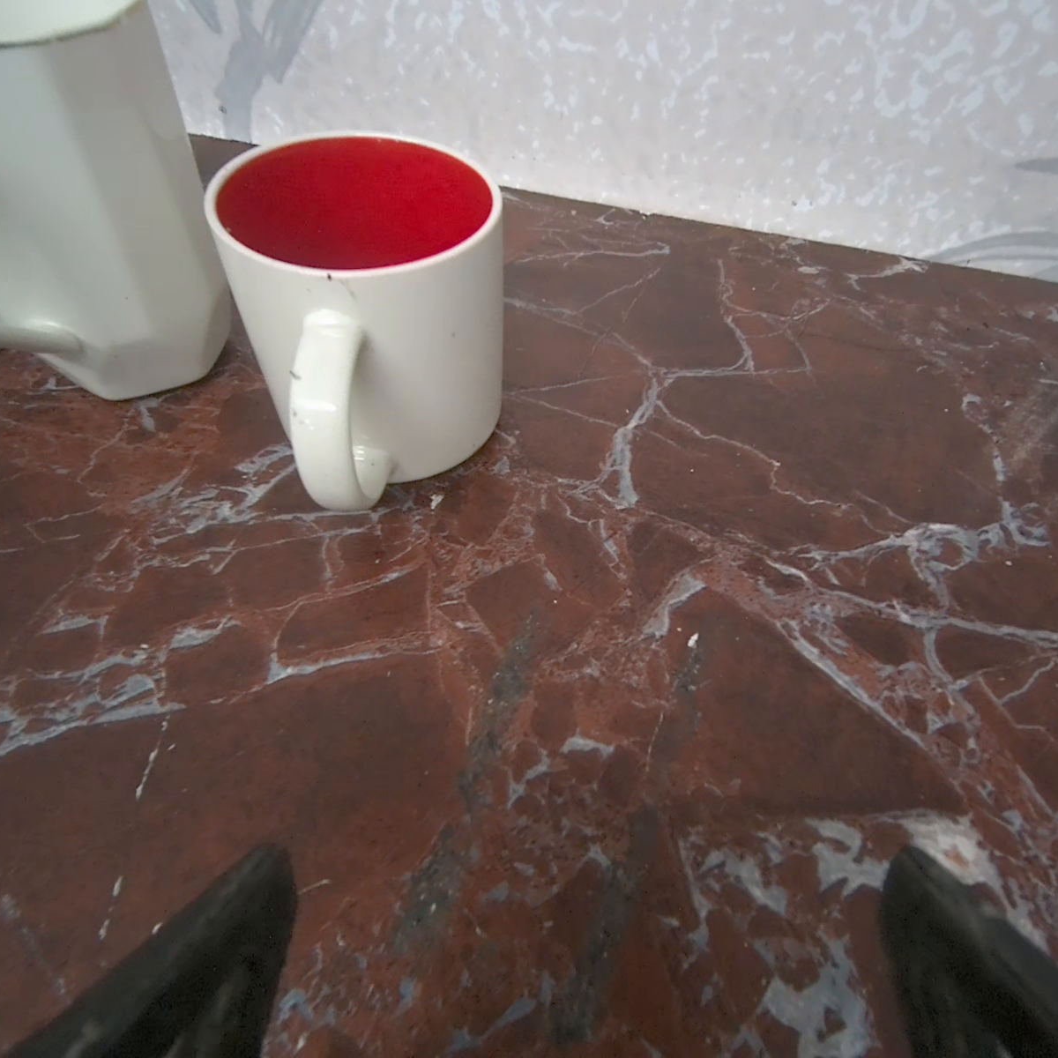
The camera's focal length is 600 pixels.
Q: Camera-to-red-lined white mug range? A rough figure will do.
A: Roughly 16 cm
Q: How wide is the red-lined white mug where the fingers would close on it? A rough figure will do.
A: Roughly 8 cm
